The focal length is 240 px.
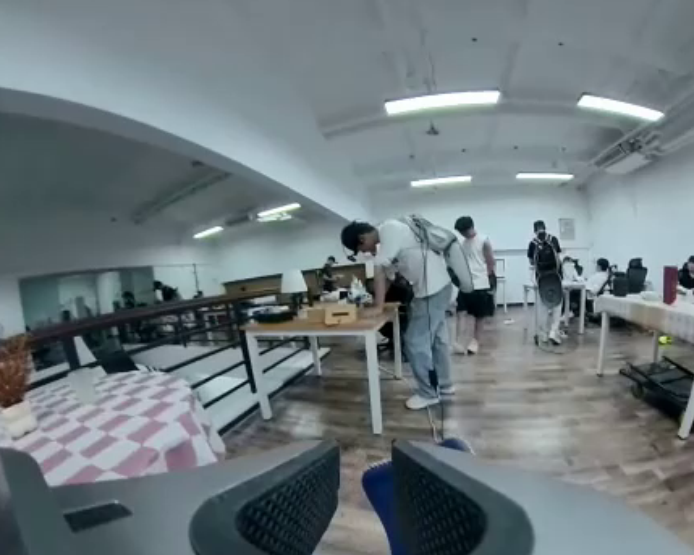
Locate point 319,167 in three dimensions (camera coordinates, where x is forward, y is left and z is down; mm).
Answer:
(3691, 431, -1692)

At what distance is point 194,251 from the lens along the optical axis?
6404mm

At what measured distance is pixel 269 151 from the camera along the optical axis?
2.505 m

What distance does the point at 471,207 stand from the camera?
18.030 ft

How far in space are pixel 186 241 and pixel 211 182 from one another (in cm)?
252.4

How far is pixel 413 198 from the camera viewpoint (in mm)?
5894

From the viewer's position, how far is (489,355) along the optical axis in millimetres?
2491

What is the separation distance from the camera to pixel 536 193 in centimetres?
506.0

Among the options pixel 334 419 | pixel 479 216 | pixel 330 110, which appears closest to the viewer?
pixel 334 419

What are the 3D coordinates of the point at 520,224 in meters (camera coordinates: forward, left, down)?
(5.148, -4.136, -1.432)

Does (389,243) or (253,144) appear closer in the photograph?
(389,243)

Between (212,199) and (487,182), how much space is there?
6491mm

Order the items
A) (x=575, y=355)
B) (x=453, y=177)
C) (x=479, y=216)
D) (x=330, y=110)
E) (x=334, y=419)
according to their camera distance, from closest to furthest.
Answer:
(x=334, y=419) < (x=575, y=355) < (x=330, y=110) < (x=453, y=177) < (x=479, y=216)

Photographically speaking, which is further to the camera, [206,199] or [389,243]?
[206,199]

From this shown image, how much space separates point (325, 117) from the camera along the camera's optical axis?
3.595m

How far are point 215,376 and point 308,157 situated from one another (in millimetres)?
2967

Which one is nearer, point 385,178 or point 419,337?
point 419,337

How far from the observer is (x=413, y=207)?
5891 mm

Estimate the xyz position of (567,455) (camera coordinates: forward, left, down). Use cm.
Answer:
(79.0, -118.4, 91.4)

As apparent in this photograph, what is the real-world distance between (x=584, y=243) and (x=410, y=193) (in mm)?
4663

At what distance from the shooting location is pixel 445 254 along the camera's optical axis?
1699mm

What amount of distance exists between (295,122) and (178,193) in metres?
3.513

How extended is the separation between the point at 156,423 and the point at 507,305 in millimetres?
6451
